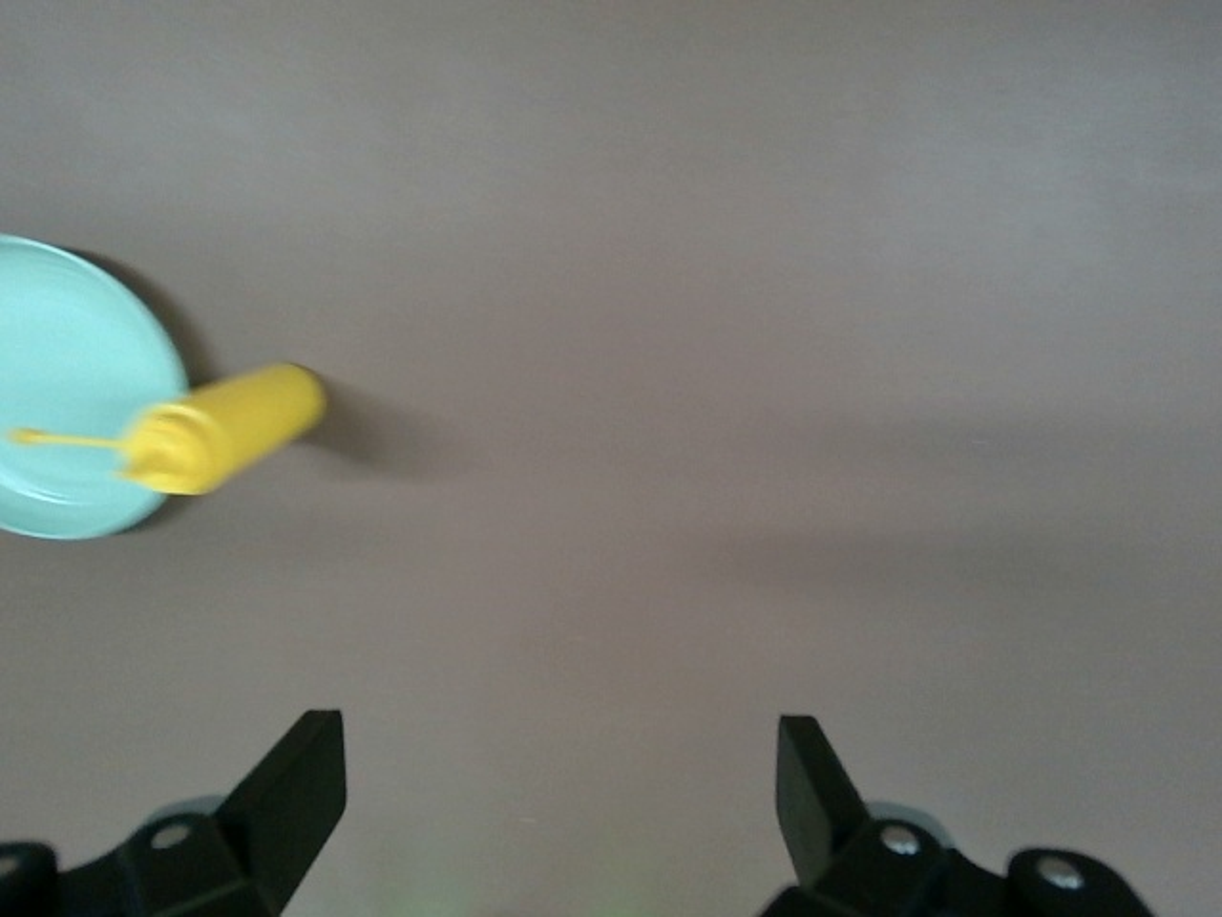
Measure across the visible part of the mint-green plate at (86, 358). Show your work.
Real size ≈ 17.9 cm
Edges: (93, 266), (93, 535)
Apparent size = 535 − 266 = 269 px
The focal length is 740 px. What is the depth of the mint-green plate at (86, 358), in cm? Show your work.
Distance = focal length × real size / apparent size = 740 × 17.9 / 269 = 49.2 cm
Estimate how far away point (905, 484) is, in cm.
51.3
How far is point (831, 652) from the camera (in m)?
0.549
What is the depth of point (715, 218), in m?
0.465
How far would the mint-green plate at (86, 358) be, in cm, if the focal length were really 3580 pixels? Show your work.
Distance = focal length × real size / apparent size = 3580 × 17.9 / 269 = 238.2 cm
